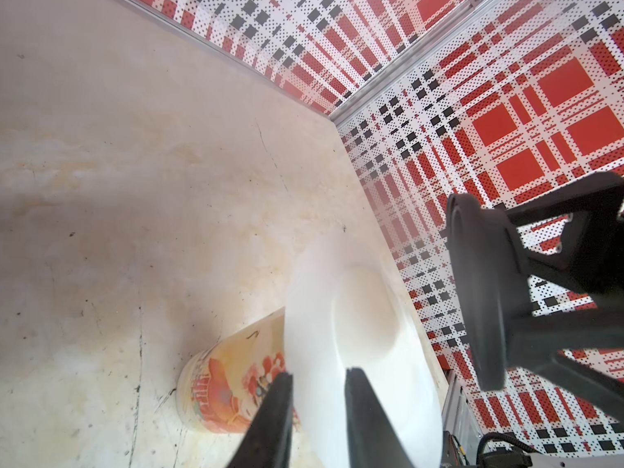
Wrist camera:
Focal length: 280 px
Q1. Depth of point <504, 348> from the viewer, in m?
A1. About 0.100 m from the camera.

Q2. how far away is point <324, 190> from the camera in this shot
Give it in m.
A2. Roughly 0.572 m from the viewpoint.

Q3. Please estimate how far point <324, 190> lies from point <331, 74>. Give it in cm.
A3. I'd say 32.6 cm.

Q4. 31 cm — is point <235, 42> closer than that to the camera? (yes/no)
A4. No

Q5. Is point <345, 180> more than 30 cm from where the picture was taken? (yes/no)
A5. Yes

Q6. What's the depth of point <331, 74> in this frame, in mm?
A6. Point <331, 74> sits about 700 mm away.

